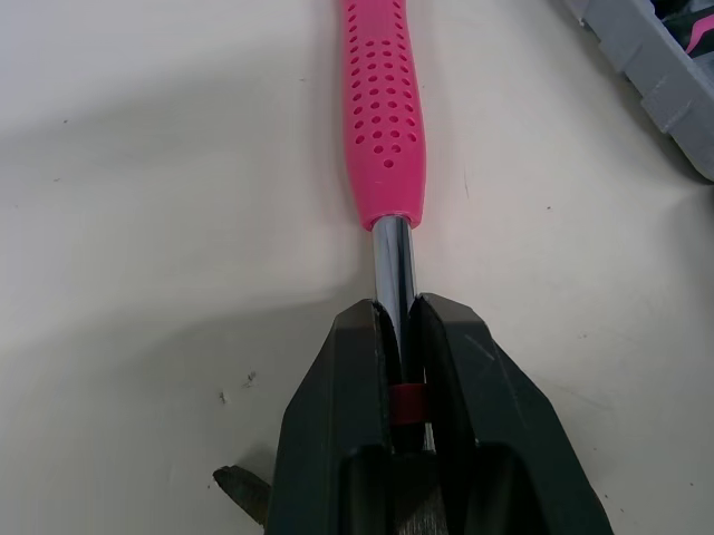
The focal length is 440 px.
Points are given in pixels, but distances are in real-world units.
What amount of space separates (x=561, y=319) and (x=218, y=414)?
8.7 cm

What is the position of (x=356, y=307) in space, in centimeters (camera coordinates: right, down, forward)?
(0.0, 0.8, 9.3)

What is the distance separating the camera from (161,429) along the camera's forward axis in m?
0.099

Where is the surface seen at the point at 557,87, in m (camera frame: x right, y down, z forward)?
(0.064, -0.058, 0.140)

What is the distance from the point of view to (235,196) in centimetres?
12.1

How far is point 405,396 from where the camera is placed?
0.282ft

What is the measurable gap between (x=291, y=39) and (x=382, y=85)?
49 mm

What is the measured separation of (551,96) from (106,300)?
0.142 meters

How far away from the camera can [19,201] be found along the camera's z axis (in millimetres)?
119

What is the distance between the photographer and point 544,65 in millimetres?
144

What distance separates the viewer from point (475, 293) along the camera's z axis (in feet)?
0.371

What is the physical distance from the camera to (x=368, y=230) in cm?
11.2

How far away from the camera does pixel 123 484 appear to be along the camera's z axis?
94mm

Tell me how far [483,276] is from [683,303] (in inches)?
2.10

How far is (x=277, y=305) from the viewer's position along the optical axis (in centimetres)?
11.0

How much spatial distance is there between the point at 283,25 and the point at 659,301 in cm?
14.3

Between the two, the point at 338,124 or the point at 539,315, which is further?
the point at 338,124

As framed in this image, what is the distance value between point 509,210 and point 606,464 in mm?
67

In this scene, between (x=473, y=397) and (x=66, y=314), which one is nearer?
(x=473, y=397)

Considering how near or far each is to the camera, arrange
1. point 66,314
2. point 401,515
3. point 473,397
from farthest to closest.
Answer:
point 66,314 → point 401,515 → point 473,397

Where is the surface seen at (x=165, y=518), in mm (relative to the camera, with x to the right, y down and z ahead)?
(-40, 53, 92)

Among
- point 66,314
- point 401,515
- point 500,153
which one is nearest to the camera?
point 401,515
